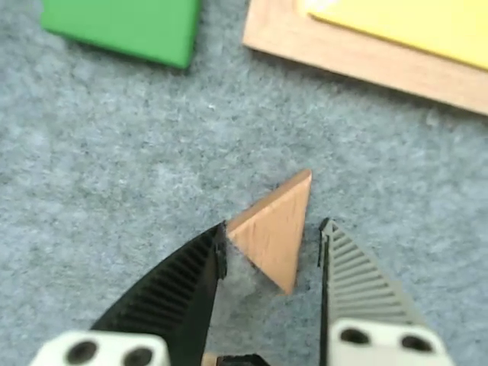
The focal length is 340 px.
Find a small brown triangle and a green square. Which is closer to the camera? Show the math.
Small brown triangle: at (267, 232), depth ≈ 10.6 cm
Green square: at (149, 30), depth ≈ 8.1 cm
Compare the depths: 8.1 < 10.6
Answer: green square
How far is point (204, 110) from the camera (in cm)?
9.9
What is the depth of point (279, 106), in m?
0.098
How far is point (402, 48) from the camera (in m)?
0.082
